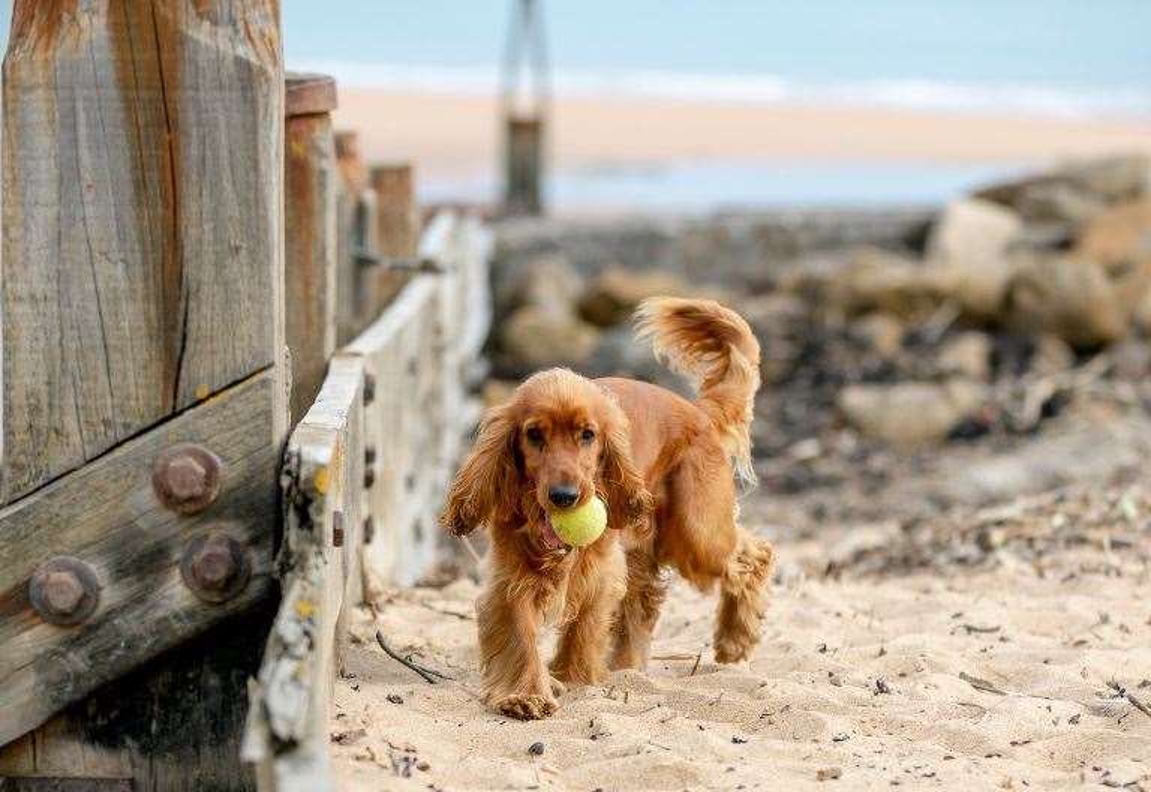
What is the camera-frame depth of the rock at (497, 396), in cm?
1253.5
